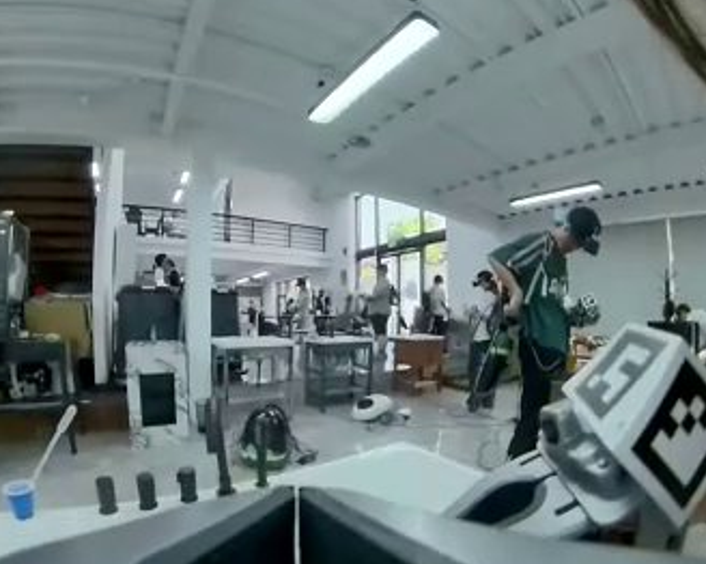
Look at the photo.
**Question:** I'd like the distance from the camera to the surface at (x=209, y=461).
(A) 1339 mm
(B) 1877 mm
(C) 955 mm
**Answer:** (B) 1877 mm

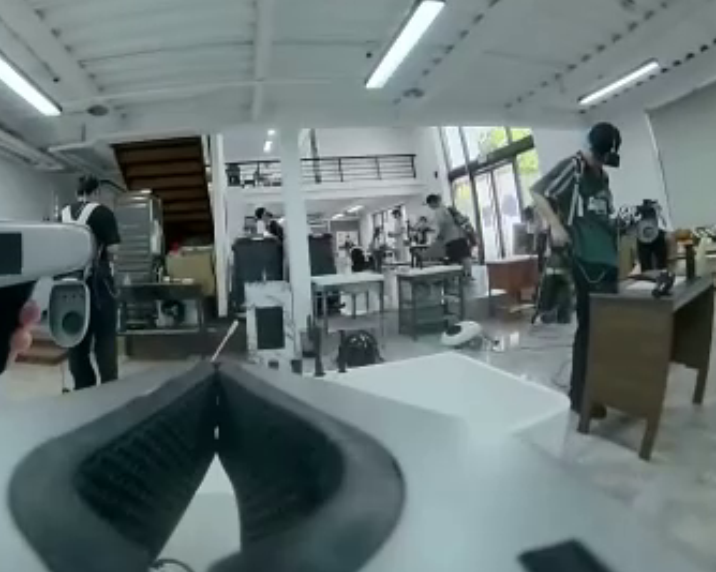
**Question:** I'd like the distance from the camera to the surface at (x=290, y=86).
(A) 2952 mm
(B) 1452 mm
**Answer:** (A) 2952 mm

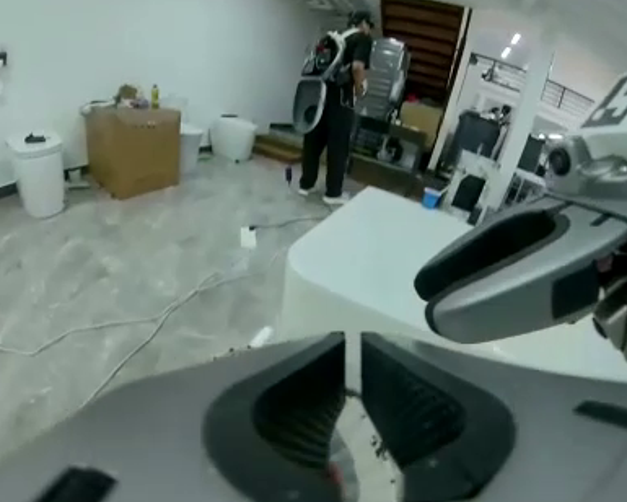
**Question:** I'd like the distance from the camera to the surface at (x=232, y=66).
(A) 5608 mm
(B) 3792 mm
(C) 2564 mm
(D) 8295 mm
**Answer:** (C) 2564 mm

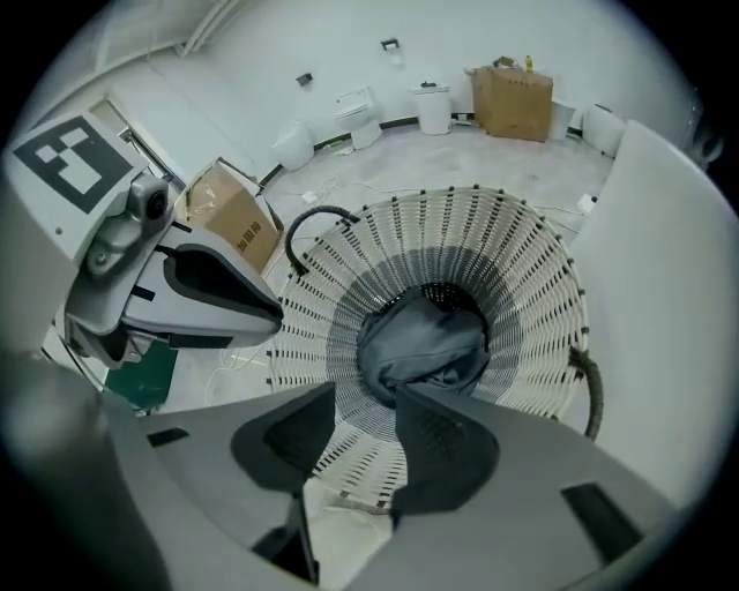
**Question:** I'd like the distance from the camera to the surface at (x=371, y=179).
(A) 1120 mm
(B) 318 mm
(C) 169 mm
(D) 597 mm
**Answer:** (A) 1120 mm

